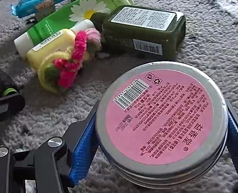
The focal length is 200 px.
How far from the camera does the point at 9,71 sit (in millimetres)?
214

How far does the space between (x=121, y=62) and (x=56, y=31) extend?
94 mm

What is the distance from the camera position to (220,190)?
10.5 centimetres

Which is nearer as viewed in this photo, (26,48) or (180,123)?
(180,123)

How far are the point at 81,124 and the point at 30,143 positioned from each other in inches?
3.20

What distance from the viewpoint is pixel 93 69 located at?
19.4cm

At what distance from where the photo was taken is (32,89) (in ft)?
0.625

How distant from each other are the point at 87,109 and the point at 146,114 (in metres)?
0.082

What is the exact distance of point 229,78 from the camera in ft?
0.506

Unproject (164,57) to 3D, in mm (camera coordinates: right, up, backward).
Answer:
(42, 36, -178)

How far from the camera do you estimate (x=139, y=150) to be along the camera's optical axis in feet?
0.278

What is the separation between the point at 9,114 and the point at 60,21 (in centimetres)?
13.0

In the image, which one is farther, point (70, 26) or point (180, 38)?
point (70, 26)

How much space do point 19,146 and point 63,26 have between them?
149 mm

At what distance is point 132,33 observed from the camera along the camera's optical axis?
6.99 inches

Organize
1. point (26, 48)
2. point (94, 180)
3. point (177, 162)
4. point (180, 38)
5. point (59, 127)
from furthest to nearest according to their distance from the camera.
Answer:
point (26, 48)
point (180, 38)
point (59, 127)
point (94, 180)
point (177, 162)

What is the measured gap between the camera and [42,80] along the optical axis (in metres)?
0.176

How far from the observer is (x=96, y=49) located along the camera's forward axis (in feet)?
0.641

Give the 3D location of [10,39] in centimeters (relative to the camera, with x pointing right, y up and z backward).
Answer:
(-16.6, 7.3, -25.5)

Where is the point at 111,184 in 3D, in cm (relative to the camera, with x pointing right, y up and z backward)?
(-0.8, -5.9, -12.4)

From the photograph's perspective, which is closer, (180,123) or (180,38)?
(180,123)

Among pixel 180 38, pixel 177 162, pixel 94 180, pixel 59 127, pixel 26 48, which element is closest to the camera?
pixel 177 162
